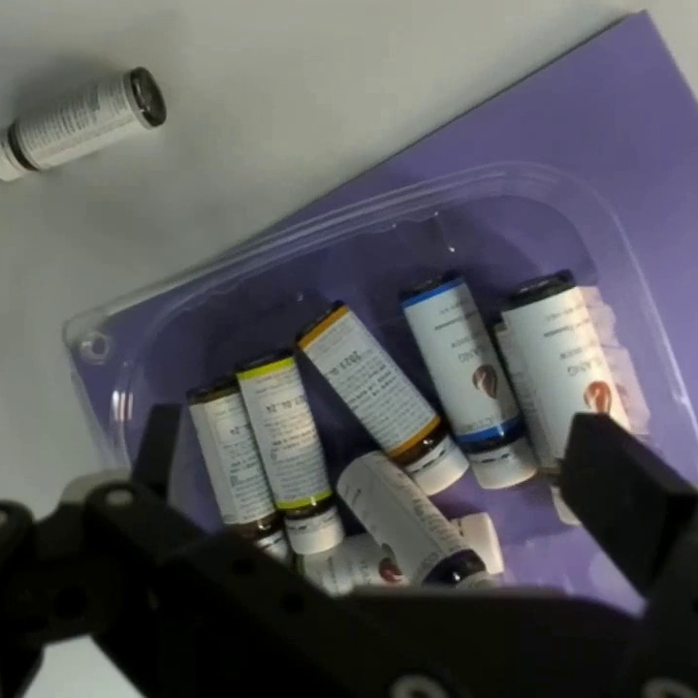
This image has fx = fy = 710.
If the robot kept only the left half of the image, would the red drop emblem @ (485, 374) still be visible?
No
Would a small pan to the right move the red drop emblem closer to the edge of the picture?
No
